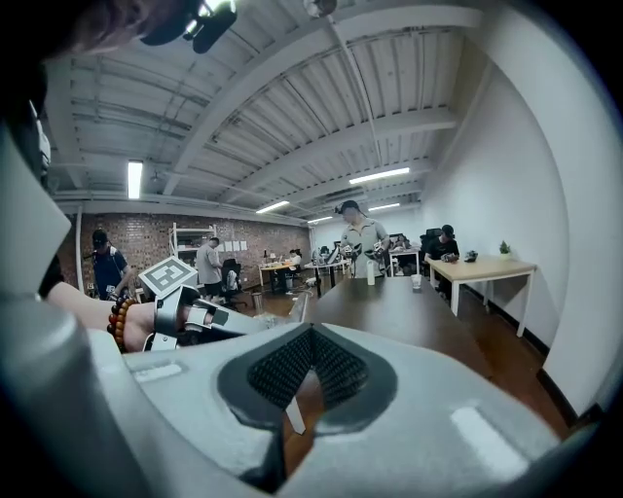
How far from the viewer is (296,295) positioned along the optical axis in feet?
12.071

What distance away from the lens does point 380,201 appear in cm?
539.0

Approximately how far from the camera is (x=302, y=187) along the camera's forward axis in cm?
429.6

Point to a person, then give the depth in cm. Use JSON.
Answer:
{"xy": [357, 239], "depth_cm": 156.2}

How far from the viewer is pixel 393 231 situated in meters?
5.503

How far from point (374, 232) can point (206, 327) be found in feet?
5.227

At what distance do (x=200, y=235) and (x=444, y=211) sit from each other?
608.0 centimetres

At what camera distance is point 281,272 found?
446.3cm

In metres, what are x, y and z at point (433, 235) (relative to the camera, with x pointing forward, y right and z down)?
(2.330, 2.277, -0.311)

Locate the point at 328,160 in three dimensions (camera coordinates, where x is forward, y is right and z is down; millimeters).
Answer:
(2947, 335, -2050)

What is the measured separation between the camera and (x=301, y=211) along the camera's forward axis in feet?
17.918

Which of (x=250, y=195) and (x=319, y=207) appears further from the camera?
(x=319, y=207)

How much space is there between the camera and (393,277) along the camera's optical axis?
4.286 feet

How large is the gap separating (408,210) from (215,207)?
21.852 ft

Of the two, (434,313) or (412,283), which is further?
(412,283)

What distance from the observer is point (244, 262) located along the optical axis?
4678mm

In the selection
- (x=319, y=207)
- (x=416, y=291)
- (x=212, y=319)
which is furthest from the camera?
(x=319, y=207)

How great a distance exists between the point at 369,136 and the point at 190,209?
4.357 metres
